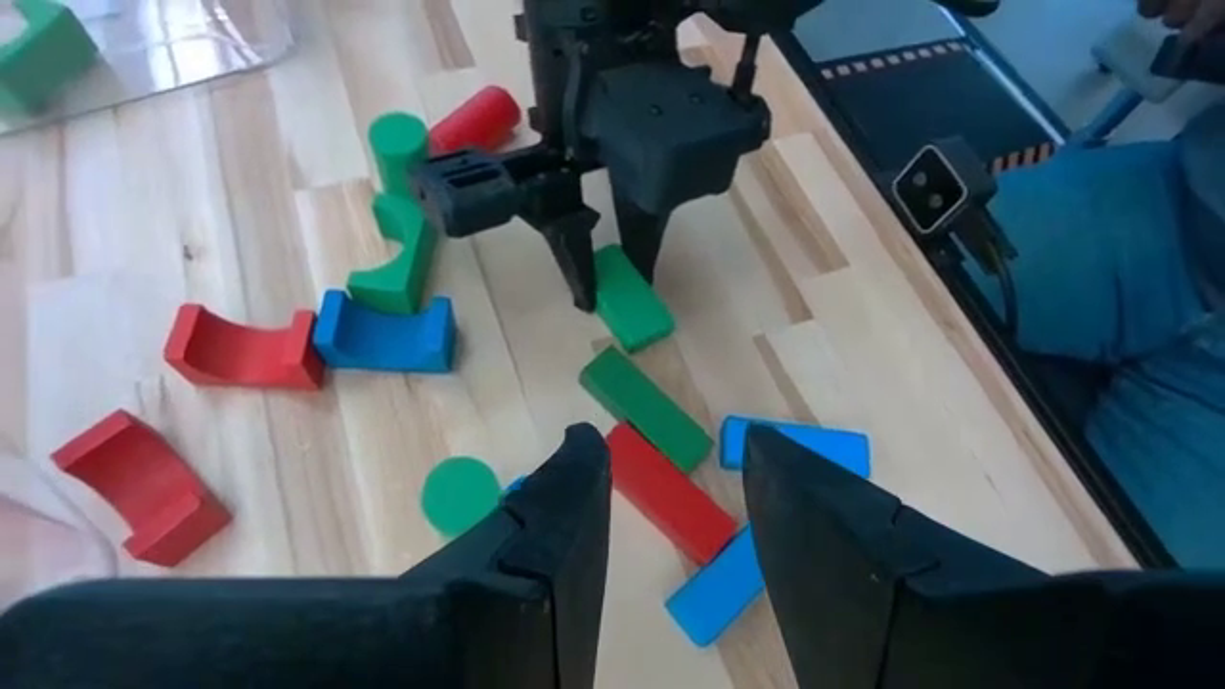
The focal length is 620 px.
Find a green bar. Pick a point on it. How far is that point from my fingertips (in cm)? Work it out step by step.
Where the fingertips would meet: pixel (676, 459), depth: about 11.0 cm
Green bar: pixel (615, 381), depth: about 31.8 cm
Ahead = object depth - fingertip depth = 31.8 - 11.0 = 20.8 cm
Right of the fingertips: about -1.2 cm
Down from the fingertips: about -0.3 cm
Straight-line distance = sqrt(ahead^2 + right^2 + down^2) = sqrt(20.8^2 + (-1.2)^2 + (-0.3)^2) = 20.8 cm
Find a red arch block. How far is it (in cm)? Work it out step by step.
Location: (222, 353)
Edges: (167, 343), (314, 350)
Apparent size = sqrt((314 - 167)^2 + (350 - 343)^2) = 147 px
Real size: about 6.4 cm
Distance = focal length * real size / apparent size = 620 * 6.4 / 147 = 27.0 cm
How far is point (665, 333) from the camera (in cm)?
34.1
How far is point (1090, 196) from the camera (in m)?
0.704
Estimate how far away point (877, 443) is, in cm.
33.7
